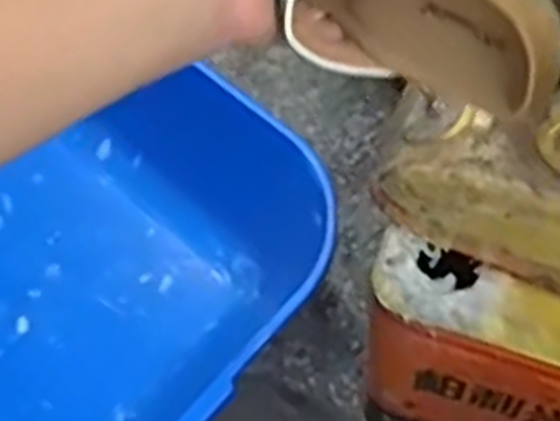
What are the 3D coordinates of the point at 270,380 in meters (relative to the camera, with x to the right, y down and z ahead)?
(-0.009, 0.173, 1.007)

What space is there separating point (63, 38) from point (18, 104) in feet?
0.112

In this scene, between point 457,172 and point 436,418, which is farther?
point 436,418

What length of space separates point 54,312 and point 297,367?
0.863 feet

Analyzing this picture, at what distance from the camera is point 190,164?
1.092 meters

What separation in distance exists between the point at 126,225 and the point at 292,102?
0.793 feet

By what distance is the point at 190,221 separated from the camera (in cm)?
107.4

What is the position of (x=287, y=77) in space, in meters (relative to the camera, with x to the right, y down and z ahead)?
(0.009, -0.157, 1.162)

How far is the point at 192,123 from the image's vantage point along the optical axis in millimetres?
1101

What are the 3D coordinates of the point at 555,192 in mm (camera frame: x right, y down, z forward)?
(172, -11, 606)

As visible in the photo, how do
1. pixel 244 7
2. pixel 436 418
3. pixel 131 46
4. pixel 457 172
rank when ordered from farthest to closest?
1. pixel 436 418
2. pixel 457 172
3. pixel 244 7
4. pixel 131 46

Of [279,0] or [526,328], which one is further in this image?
[526,328]

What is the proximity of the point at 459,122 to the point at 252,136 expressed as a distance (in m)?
0.443

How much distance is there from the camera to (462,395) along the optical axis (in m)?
0.781

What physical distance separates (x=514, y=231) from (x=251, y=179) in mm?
466

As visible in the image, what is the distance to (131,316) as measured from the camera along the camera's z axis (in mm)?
1039

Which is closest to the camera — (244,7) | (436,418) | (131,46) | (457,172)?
(131,46)

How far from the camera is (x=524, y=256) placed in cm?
65.1

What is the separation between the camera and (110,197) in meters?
1.100

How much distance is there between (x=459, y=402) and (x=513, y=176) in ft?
0.825

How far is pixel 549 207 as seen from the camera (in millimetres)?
611

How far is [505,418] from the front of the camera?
0.800 meters

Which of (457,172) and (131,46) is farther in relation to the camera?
(457,172)
